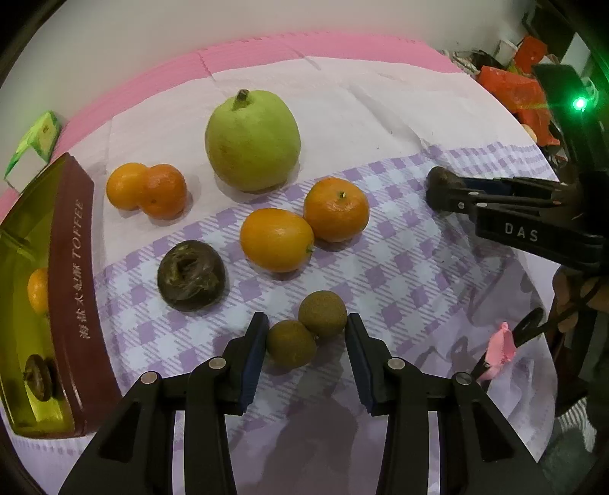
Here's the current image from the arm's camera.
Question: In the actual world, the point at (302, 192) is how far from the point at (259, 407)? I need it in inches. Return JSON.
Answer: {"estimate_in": 5.5}

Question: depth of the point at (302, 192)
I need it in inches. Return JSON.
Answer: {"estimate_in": 6.3}

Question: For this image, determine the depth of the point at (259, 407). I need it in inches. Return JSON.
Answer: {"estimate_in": 4.3}

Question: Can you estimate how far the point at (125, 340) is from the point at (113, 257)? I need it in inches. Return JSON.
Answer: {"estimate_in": 2.5}

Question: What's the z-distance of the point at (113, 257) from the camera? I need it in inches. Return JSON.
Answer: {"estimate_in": 5.2}

